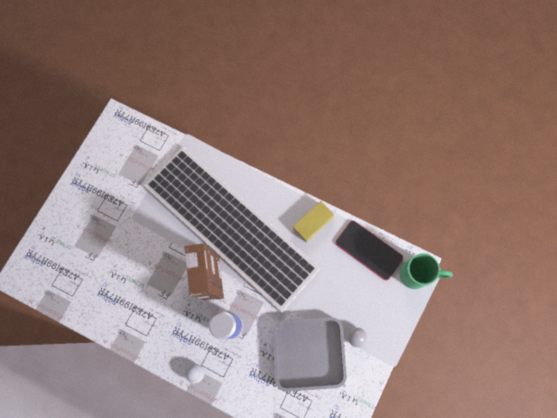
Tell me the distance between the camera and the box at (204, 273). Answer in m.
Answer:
The camera is 1.003 m from the box at (204, 273).
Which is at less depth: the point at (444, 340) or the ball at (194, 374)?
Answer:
It looks like the ball at (194, 374) is nearer.
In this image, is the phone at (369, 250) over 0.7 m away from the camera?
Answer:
Yes
